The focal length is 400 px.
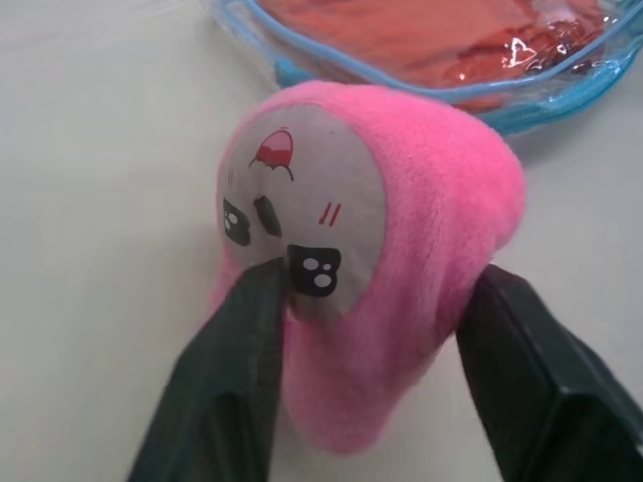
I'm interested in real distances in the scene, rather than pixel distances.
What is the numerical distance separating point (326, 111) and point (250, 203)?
0.103 ft

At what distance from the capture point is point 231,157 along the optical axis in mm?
111

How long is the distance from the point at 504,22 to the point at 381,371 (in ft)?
0.806

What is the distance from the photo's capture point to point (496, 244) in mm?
84

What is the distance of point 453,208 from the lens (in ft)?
0.252

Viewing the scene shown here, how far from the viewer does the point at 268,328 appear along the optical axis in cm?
6.9

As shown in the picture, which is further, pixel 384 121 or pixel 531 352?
pixel 384 121

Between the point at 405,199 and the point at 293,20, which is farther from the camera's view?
the point at 293,20

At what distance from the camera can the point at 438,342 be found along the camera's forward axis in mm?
82

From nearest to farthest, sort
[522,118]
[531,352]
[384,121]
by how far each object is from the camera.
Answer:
[531,352], [384,121], [522,118]

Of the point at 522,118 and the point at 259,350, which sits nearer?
the point at 259,350

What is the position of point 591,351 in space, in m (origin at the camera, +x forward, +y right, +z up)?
(0.063, 0.044, -0.018)

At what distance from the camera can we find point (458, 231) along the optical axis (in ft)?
0.252

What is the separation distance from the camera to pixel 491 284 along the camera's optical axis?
75mm

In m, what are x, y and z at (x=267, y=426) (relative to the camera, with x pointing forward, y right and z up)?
(0.069, -0.009, -0.032)

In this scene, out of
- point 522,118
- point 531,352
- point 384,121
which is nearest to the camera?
point 531,352

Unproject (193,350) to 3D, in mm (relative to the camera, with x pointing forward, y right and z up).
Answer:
(65, -21, -18)

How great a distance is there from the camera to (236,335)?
6.6 cm

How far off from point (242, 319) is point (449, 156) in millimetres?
53

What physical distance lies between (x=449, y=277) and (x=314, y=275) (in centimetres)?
2.9

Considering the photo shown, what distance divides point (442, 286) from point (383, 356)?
0.067ft

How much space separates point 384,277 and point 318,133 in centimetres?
3.8

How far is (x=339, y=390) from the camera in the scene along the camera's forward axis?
0.094 meters
